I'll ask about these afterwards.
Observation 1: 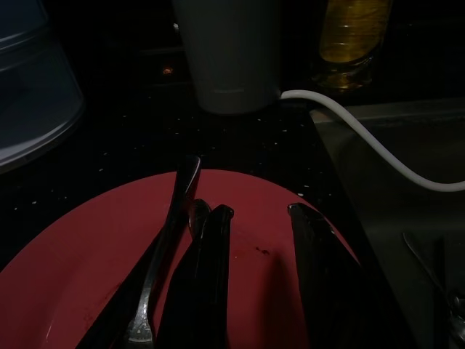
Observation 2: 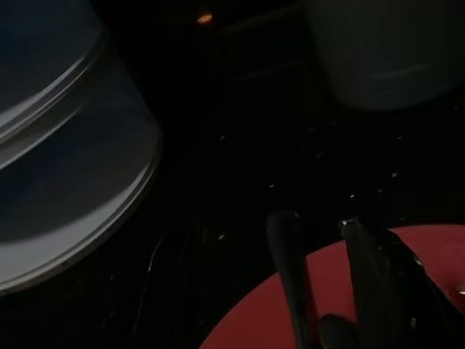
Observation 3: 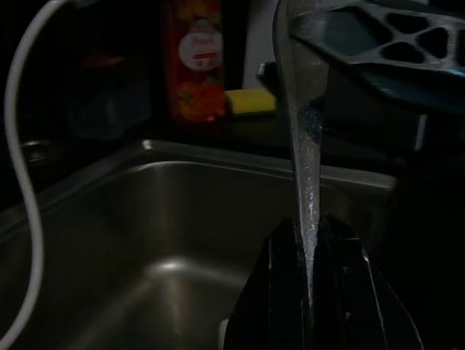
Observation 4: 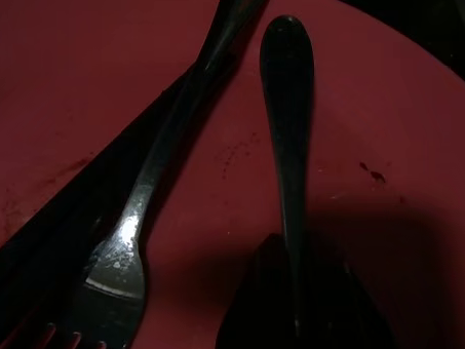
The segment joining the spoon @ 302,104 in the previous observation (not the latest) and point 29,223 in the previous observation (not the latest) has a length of 455 mm.
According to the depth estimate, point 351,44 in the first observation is 350 mm from the camera.
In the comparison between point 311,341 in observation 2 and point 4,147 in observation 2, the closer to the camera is point 311,341 in observation 2.
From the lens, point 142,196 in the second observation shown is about 333 mm away.
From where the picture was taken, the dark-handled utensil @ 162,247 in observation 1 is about 179 mm away.
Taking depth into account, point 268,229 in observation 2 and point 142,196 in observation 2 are 127 mm apart.
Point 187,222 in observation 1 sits 206 mm from the camera.
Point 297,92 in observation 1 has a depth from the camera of 349 mm.
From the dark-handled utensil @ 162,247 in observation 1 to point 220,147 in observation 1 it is 139 mm.
